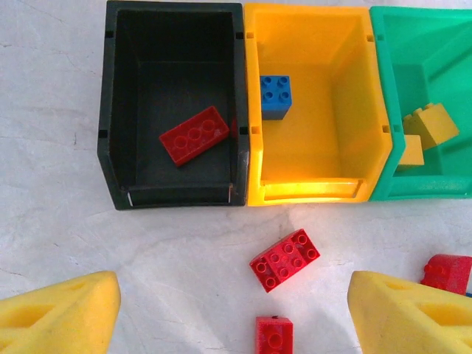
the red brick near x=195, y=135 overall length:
65 mm
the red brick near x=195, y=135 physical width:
35 mm
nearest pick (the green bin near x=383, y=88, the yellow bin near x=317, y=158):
the green bin
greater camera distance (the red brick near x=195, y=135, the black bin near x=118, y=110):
the red brick
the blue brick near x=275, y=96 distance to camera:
286 mm
